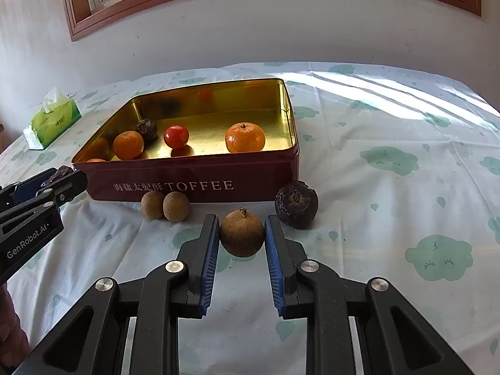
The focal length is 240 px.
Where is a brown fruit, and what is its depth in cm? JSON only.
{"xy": [241, 230], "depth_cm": 11.2}
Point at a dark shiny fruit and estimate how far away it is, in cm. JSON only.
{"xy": [296, 203], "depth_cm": 17.1}
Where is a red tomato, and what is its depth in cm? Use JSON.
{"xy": [176, 135], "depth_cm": 27.2}
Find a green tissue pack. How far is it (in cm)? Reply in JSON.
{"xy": [59, 111], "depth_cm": 39.9}
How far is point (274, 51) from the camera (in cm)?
62.7
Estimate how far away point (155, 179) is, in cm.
19.8
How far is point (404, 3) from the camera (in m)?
0.423
